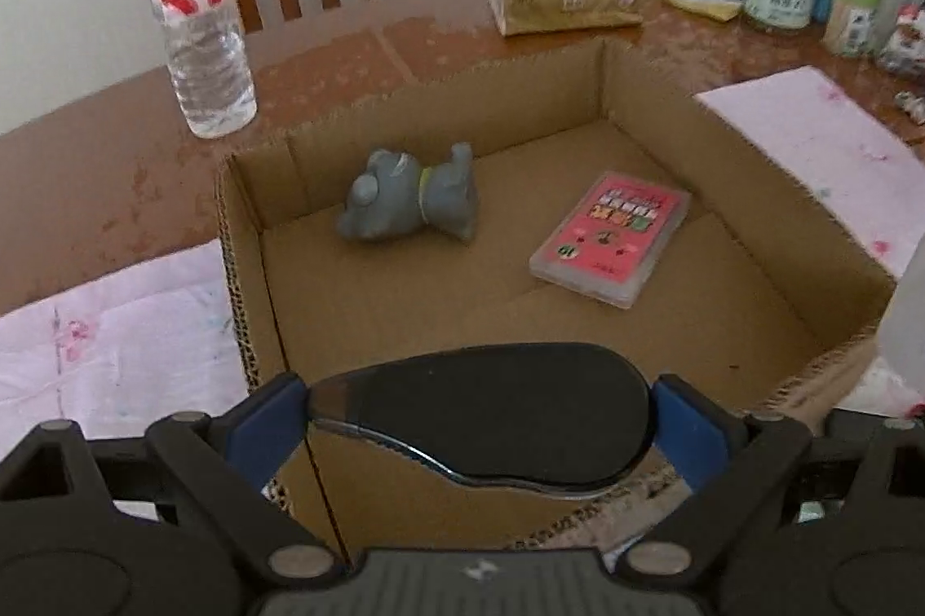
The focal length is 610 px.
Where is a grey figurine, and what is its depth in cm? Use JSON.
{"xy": [398, 196], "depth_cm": 30.7}
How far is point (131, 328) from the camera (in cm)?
30.6
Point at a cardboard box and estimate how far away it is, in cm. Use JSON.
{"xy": [761, 284], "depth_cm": 29.0}
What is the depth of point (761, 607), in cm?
4.8
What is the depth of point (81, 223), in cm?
38.1
